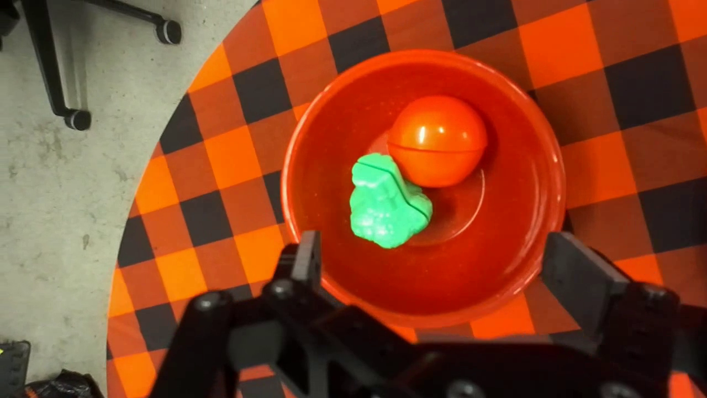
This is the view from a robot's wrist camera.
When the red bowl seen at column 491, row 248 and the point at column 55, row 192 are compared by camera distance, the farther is the point at column 55, row 192.
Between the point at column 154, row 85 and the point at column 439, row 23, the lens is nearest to the point at column 439, row 23.
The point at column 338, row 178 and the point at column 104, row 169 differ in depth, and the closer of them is the point at column 338, row 178.
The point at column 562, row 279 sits 14.7 centimetres from the camera.
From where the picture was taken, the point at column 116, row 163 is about 119.7 centimetres away.
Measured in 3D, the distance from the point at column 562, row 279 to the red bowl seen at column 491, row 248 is 11.7 centimetres.
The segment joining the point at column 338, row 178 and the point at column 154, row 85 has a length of 104.6 centimetres.
